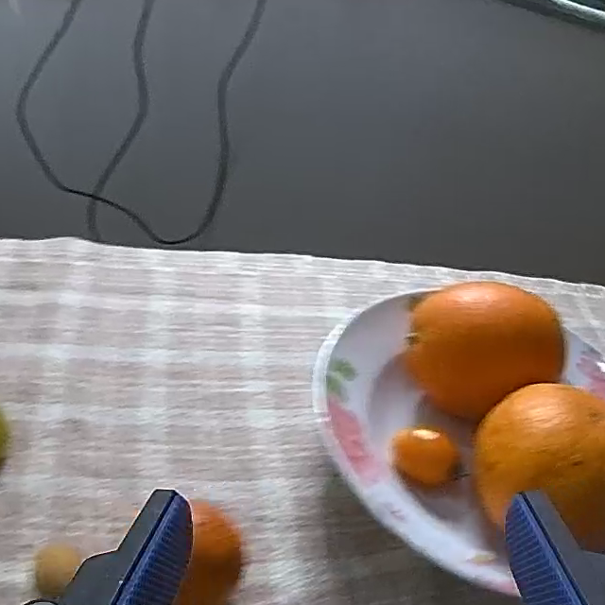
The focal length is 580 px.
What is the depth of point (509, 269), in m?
0.792
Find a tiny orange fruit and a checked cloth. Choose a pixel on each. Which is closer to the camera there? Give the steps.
Tiny orange fruit: pixel (424, 455), depth ≈ 23.7 cm
Checked cloth: pixel (77, 325), depth ≈ 27.4 cm
Depths: 23.7 < 27.4
Closer: tiny orange fruit
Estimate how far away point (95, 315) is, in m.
0.283
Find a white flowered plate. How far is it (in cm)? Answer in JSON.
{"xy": [356, 439], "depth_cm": 23.1}
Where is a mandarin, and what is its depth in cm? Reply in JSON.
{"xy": [215, 557], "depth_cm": 17.2}
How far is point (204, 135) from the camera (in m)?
0.560
